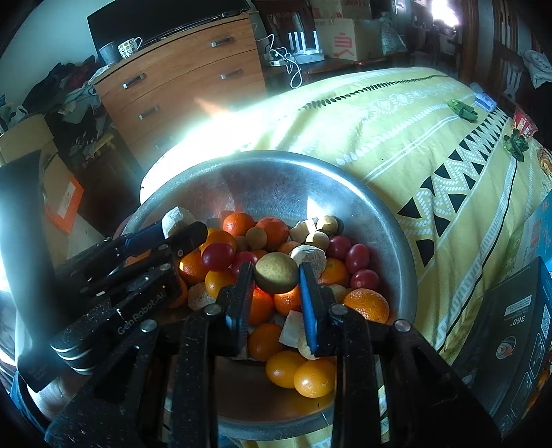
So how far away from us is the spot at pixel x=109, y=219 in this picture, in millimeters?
934
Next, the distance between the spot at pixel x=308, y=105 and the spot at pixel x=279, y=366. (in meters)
0.465
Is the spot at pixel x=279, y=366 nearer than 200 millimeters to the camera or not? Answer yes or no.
yes
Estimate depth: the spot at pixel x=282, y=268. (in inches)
4.3
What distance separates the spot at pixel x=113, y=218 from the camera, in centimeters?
95.0
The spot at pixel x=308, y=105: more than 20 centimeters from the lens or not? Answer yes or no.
yes
